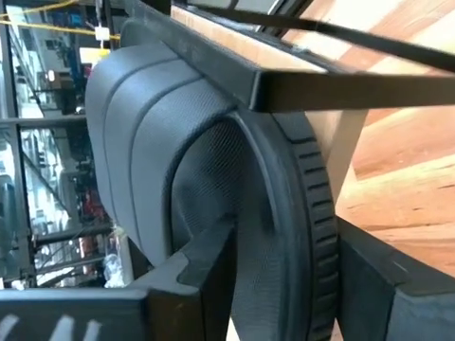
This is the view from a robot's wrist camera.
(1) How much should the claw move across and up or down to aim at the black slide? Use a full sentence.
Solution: Aiming the tool tip at the black slide without moving forward requires 2.6 cm to the left and 2.3 cm up.
